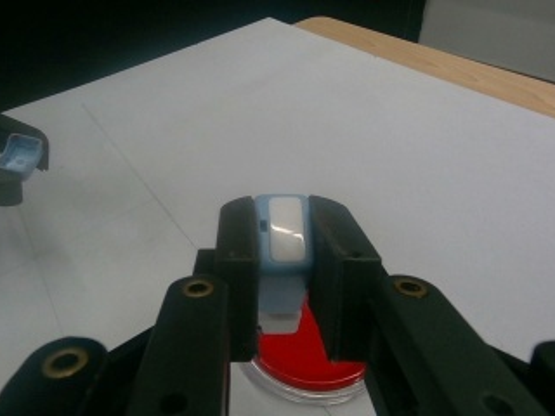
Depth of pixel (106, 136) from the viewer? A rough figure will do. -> 35 centimeters
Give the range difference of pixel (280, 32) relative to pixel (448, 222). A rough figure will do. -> 25 centimeters
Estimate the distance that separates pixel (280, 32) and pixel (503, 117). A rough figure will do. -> 30 centimeters
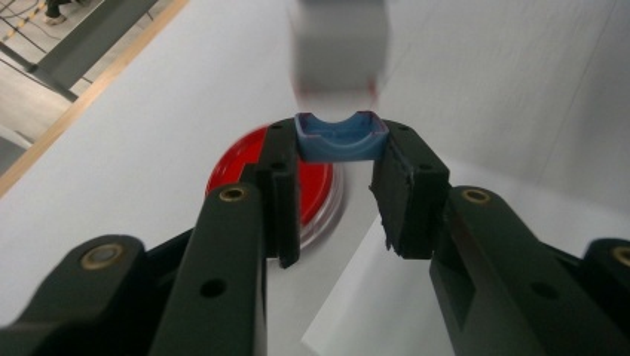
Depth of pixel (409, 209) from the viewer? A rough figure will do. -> 8 centimeters
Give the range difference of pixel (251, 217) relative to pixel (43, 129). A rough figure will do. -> -177 centimeters
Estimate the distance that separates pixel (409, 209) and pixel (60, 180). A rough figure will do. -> 32 centimeters
